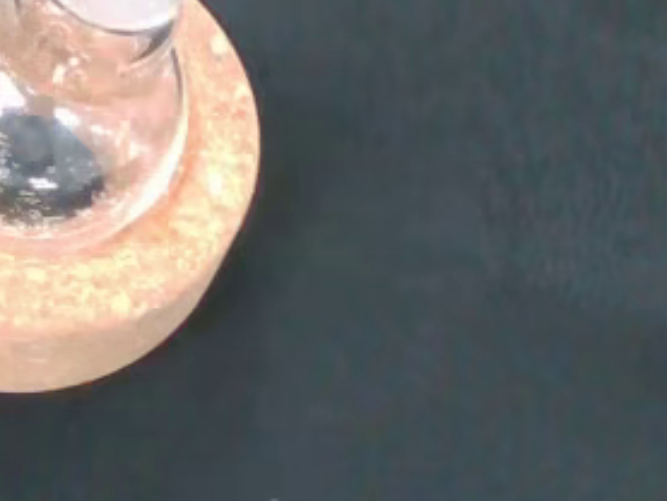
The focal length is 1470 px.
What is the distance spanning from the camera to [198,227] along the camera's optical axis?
0.24 m

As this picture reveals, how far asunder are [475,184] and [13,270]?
106 millimetres

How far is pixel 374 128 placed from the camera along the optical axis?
29.6cm

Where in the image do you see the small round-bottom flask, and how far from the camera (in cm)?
[34,92], 22.2 cm

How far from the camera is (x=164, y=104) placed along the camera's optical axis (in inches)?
9.35

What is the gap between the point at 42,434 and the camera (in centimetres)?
25.3

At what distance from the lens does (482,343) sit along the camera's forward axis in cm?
28.4

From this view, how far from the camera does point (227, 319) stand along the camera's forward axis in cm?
27.1

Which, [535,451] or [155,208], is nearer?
[155,208]

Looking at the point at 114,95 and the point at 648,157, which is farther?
the point at 648,157

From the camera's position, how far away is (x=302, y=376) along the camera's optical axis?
271 millimetres

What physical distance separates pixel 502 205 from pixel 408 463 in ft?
0.20

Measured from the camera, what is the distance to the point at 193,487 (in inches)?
10.11

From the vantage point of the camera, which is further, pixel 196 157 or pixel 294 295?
pixel 294 295

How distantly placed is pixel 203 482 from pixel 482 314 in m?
0.07

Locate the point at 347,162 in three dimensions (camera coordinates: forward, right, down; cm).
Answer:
(29.2, 0.3, -1.7)

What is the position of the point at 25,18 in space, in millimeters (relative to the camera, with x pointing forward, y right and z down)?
(209, -44, -33)

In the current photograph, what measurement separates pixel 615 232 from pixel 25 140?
0.13 m
